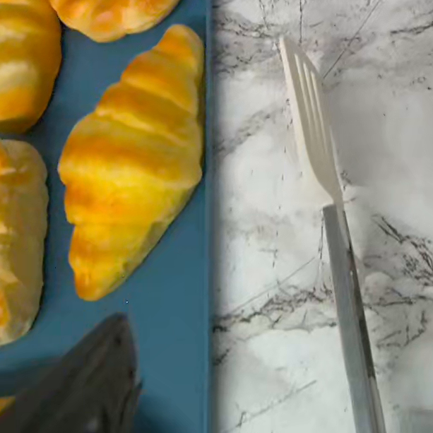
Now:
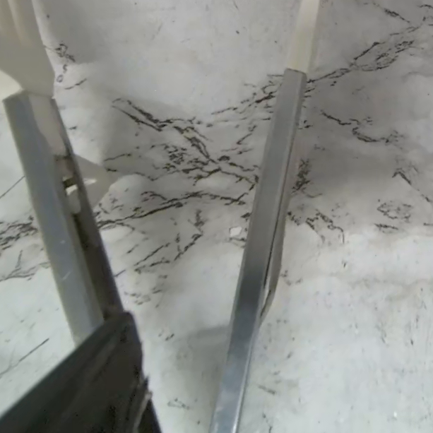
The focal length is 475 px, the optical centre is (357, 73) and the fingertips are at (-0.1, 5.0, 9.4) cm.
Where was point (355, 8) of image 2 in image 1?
out of view
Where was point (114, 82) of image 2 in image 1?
[375, 203]
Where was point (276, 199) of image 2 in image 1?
out of view
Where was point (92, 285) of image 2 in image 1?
[363, 351]
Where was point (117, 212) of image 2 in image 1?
[368, 298]
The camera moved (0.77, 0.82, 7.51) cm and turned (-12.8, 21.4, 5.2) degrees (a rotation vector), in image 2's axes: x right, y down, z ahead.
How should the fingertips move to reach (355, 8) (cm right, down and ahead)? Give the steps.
In image 1: out of view, so can't triangulate
Estimated depth ~ 20.1 cm
Right of the camera ~ -0.1 cm
Down from the camera ~ -2.6 cm
Offset = (right, down, depth) - fingertips = (-0.1, -2.6, 20.1) - (-0.1, 5.0, 9.4) = (0.0, -7.6, 10.7) cm
Between the fingers? no
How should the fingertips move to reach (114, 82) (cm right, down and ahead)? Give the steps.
In image 1: (375, 203)
Lens distortion: small
Without the rotation = (375, 203) rotated by (12.8, -21.4, -5.2) degrees = (201, 103)
Disparity in x = 201 - 114 = 87 px
Pixels from centre = 201 - 357 = -156 px
Depth = (focal length * move right - pixels from centre * move ahead) / disparity = (475 * 0.77 - (-156) * 7.51) / 87 = (365.75 - (-1171.56)) / 87 = 1537.31 / 87 = 17.7 cm
Right of the camera = (x - centre x) * depth / focal length = (114 - 357) * 17.7 / 475 = -9.1 cm
Down from the camera = (y - centre y) * depth / focal length = (82 - 73) * 17.7 / 475 = 0.3 cm
Offset = (right, down, depth) - fingertips = (-9.1, 0.3, 17.7) - (-0.1, 5.0, 9.4) = (-9.0, -4.7, 8.3) cm
Between the fingers? no
